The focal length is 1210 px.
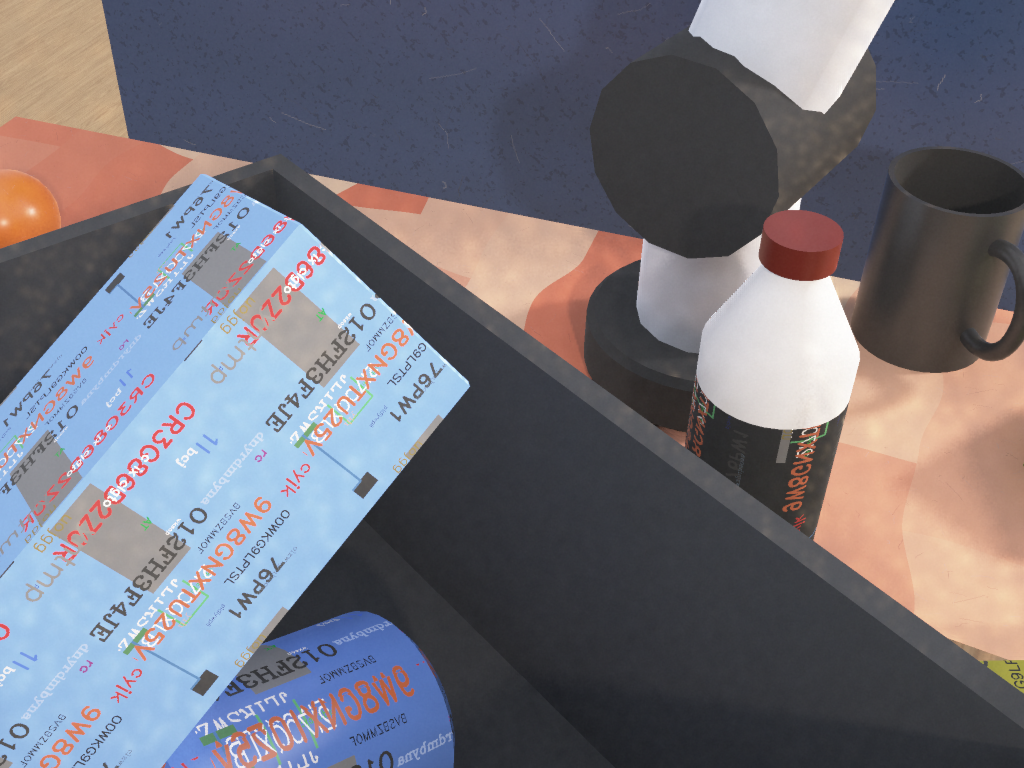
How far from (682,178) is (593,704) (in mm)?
243

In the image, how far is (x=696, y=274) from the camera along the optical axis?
0.605 metres

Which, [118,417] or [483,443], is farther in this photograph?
[483,443]

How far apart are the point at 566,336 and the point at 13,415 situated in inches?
16.54

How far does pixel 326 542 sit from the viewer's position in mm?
318

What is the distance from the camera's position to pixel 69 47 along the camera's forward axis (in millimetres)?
3016

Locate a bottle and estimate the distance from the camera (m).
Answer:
[778,372], 0.466 m

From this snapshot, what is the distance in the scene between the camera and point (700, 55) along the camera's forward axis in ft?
1.738

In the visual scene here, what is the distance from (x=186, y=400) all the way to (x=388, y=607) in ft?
0.894

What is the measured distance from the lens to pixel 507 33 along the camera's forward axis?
2.907 feet

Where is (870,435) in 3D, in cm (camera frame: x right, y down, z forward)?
(19.0, 2.7, 64.0)

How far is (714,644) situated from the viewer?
38.8 cm

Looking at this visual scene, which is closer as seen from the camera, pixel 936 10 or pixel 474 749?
pixel 474 749

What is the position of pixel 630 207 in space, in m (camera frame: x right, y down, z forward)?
(0.058, -0.086, 0.587)

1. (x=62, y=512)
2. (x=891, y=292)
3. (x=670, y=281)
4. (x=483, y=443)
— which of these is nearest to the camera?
(x=62, y=512)

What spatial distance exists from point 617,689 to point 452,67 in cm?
59.3

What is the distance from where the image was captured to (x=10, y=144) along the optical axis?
0.866 metres

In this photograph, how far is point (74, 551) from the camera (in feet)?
0.917
